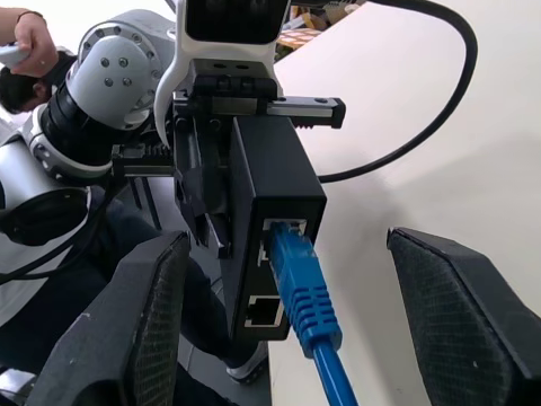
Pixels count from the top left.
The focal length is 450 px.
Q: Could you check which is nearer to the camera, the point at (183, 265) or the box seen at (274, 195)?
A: point at (183, 265)
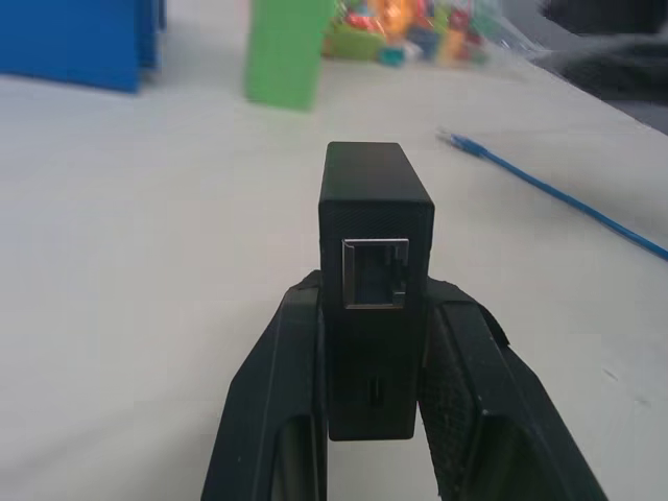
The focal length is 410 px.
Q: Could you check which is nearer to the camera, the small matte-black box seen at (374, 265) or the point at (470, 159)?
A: small matte-black box seen at (374, 265)
